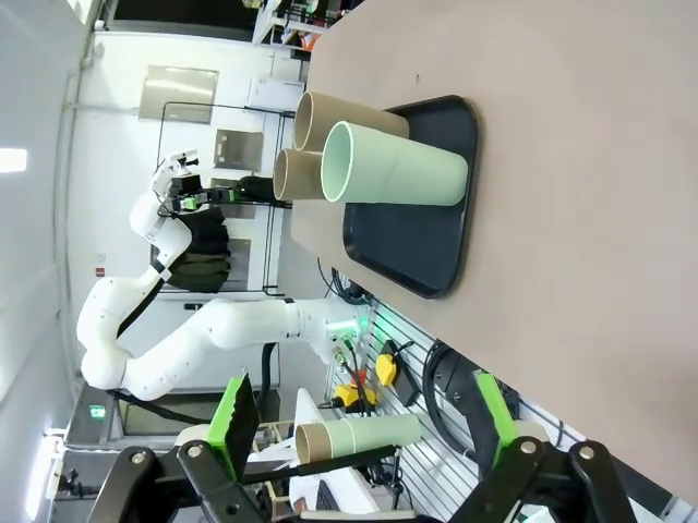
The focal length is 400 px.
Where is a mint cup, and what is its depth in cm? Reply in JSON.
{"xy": [372, 166], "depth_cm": 38.2}
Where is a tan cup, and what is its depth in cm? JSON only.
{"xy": [319, 111], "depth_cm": 49.0}
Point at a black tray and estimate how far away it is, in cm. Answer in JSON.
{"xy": [410, 244], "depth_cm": 56.5}
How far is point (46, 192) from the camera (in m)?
3.012
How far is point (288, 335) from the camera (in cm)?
96.8
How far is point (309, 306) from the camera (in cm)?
99.5
